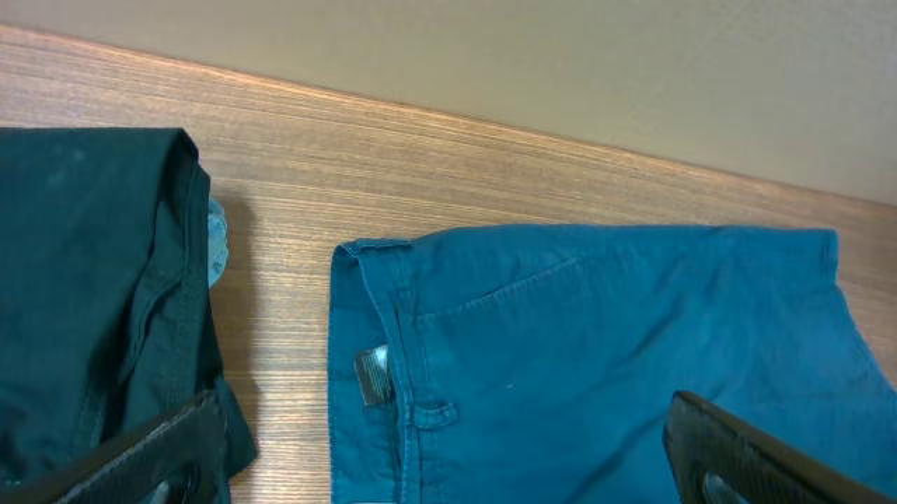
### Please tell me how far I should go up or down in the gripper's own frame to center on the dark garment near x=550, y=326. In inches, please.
Down by 4.9 in.

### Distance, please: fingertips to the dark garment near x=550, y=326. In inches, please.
9.9 in.

